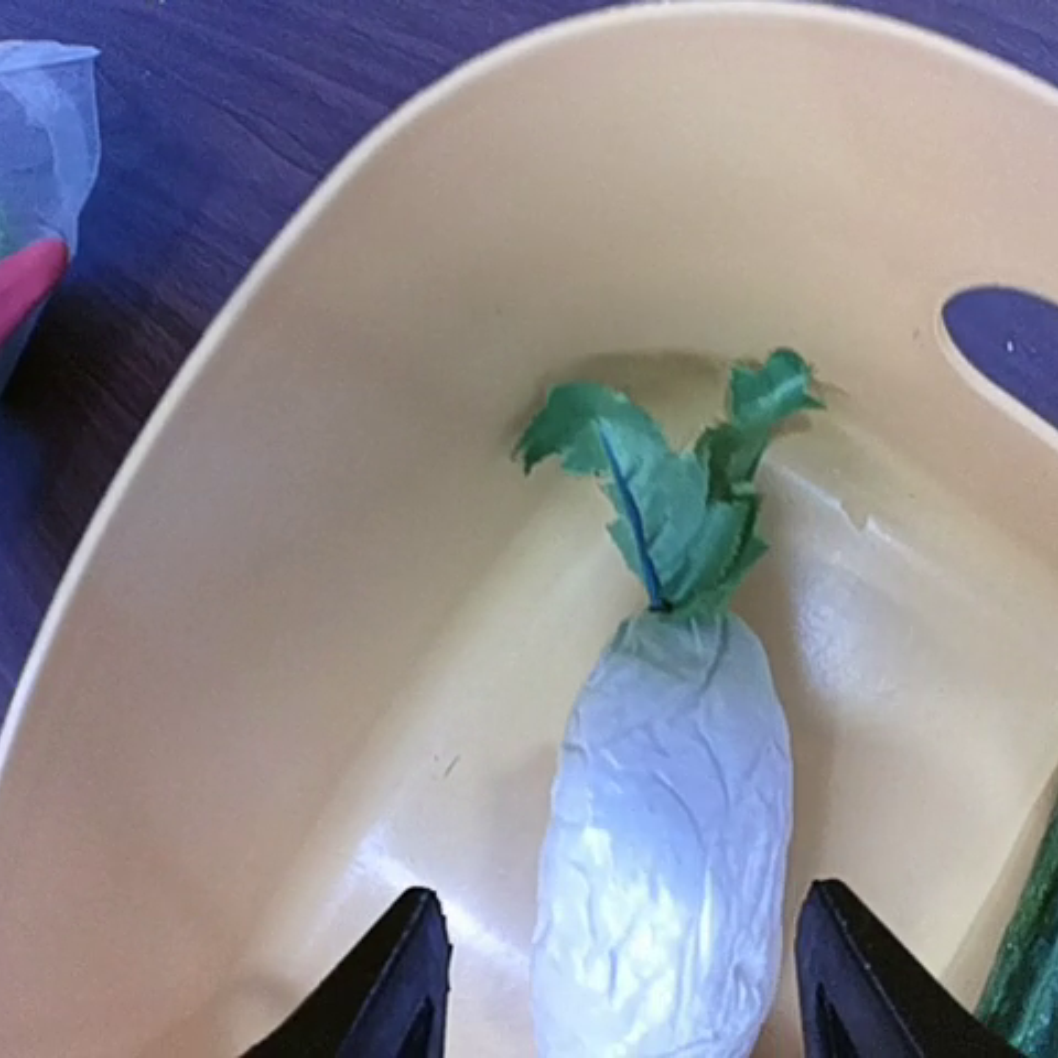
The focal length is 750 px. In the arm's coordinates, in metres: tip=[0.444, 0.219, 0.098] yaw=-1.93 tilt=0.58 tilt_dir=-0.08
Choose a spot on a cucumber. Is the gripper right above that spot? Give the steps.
Cucumber: at (1043, 992)
Where the gripper would land: (650, 868)
Error right in the image ≈ 0.082 m
Error up in the image ≈ -0.043 m
Image right, in the arm's axes = (cos(yaw), sin(yaw)) = (cos(-1.93), sin(-1.93)) = (-0.352, -0.936)
Image up, in the arm's axes = (-sin(yaw), cos(yaw)) = (0.936, -0.352)
Move = error right · image right + error up · image up = 0.082 · (-0.352, -0.936) + (-0.043) · (0.936, -0.352) = (-0.069, -0.062) m
New position = tip + move = (0.444, 0.219) + (-0.069, -0.062) = (0.375, 0.157) m
Length of the move = √((-0.069)² + (-0.062)²) = 0.093 m
Lined up (within 0.02 m)? 0.093 ≥ 0.02, so no
